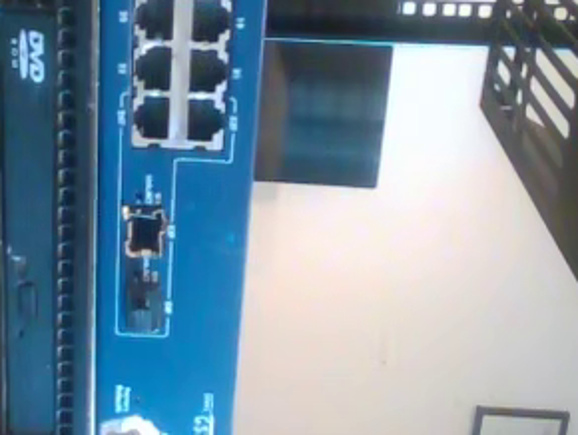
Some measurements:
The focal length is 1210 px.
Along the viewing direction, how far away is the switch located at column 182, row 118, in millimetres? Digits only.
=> 336
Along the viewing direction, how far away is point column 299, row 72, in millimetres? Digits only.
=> 2834
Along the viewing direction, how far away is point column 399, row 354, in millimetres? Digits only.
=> 3216
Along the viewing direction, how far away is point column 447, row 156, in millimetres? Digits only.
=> 2951
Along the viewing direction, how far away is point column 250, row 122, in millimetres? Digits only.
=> 338
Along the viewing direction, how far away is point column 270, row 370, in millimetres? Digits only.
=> 3228
